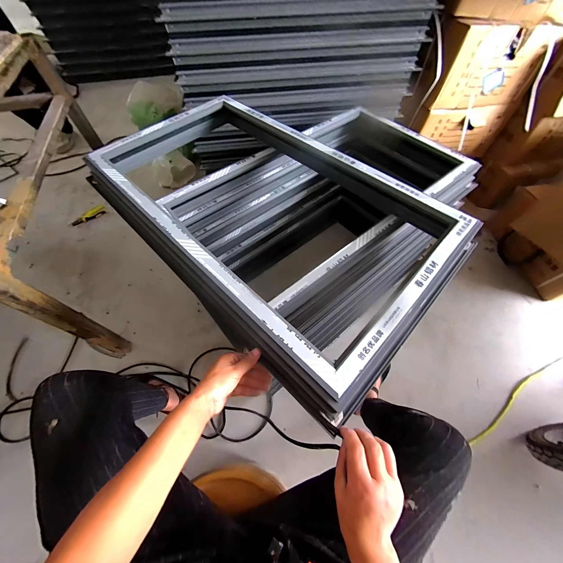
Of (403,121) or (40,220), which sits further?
(40,220)

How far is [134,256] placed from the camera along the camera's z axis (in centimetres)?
120.2

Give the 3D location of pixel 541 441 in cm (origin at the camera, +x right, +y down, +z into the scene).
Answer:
(78.4, 48.2, 73.6)

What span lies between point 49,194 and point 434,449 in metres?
2.16

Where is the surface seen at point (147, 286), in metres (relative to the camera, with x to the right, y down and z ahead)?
(-0.620, 0.025, 1.131)

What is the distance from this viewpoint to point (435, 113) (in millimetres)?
1017

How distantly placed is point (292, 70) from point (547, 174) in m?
1.40

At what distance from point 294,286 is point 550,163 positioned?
164.9 cm

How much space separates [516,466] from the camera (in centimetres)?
81.8

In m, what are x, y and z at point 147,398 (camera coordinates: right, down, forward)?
(-0.348, 0.304, 0.636)

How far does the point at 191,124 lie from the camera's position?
2.638ft

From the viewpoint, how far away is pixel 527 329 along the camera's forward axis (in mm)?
1008

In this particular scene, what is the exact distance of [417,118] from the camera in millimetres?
1053

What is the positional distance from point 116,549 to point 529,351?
132.8cm

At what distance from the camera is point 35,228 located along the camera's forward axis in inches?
56.04

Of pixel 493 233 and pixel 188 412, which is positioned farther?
pixel 493 233

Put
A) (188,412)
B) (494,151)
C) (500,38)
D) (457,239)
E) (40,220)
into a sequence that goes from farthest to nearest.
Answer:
1. (40,220)
2. (494,151)
3. (500,38)
4. (457,239)
5. (188,412)

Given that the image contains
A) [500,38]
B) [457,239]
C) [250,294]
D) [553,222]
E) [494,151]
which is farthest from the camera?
[494,151]

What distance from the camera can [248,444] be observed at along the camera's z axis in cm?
85.1

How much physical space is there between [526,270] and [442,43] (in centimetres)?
100.6

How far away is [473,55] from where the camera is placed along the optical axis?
87.5 centimetres

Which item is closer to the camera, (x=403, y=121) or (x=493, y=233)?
(x=403, y=121)

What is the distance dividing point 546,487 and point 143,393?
1.25 meters
